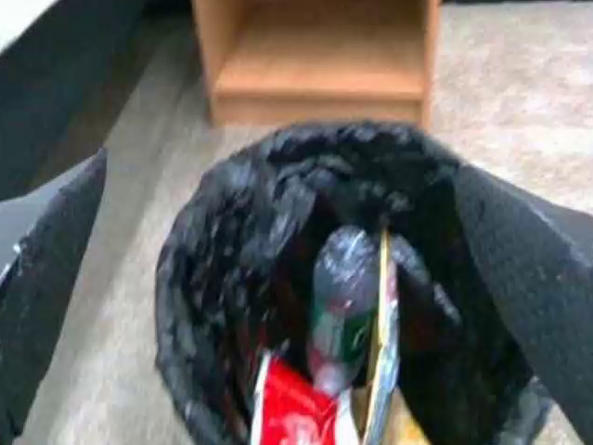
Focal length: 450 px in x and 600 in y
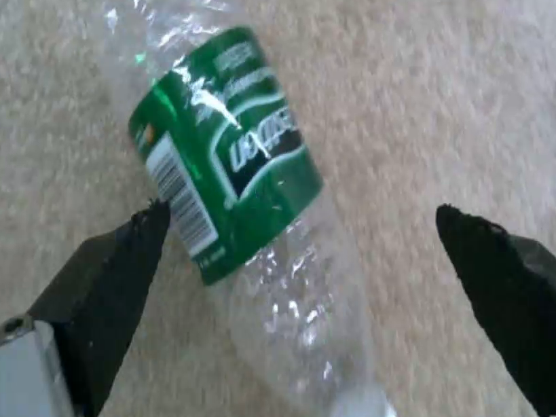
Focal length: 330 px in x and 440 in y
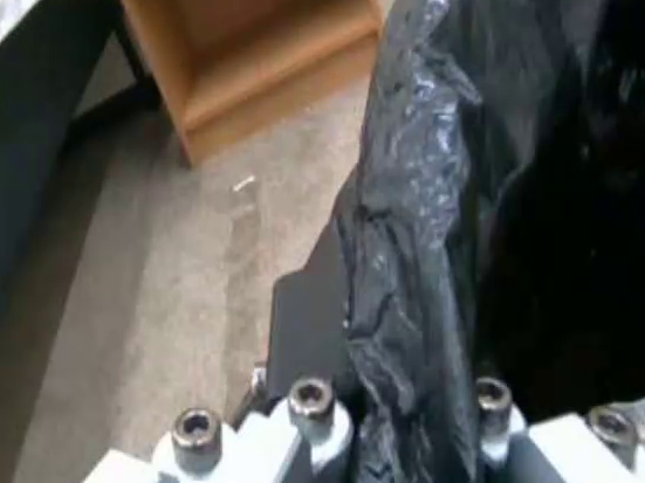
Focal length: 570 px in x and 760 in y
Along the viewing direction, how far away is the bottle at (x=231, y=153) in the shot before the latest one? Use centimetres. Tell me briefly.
It's roughly 12.1 cm from the lens.
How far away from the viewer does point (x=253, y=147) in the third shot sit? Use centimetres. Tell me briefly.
I'd say 104.2 cm.
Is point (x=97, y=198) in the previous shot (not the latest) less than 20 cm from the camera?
yes
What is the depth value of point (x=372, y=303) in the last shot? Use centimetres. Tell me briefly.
Around 9.7 cm.
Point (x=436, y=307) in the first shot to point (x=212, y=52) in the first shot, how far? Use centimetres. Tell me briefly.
Around 58.7 cm.
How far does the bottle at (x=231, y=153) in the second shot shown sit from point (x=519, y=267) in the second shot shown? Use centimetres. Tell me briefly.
Around 9.1 cm.
